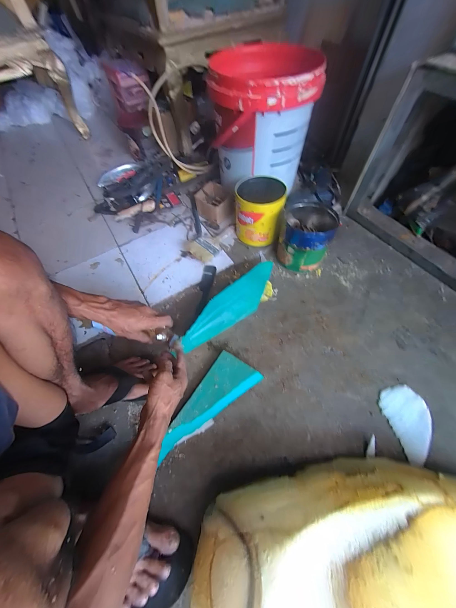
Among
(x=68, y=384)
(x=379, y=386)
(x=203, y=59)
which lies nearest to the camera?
(x=68, y=384)

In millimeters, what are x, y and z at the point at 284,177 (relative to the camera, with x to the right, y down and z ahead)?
(181, -407, 712)

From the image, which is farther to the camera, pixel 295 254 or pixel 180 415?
pixel 295 254

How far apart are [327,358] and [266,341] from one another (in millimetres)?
156

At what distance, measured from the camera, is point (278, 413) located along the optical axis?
0.498 m

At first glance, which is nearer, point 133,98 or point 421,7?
point 421,7

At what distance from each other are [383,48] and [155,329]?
43.07 inches

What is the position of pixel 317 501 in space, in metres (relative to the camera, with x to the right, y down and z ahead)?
(0.140, 0.308, 0.344)

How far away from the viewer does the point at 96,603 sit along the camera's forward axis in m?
0.213

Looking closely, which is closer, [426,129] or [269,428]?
[269,428]

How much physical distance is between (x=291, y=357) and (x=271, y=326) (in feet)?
0.317

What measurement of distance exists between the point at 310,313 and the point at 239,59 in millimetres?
805

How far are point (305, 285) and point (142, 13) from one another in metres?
0.980

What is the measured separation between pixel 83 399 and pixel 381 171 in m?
1.041

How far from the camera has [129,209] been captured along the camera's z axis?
798 millimetres

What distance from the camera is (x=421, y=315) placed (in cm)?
60.7

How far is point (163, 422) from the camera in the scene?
1.184ft

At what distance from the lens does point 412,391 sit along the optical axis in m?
0.508

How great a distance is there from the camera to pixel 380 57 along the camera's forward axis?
702mm

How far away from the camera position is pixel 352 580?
296 millimetres

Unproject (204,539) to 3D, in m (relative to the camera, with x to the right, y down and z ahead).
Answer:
(-0.035, 0.353, 0.331)

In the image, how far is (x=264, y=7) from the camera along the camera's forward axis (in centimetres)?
82.4

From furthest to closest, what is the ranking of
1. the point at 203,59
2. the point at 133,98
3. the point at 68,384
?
the point at 133,98 → the point at 203,59 → the point at 68,384
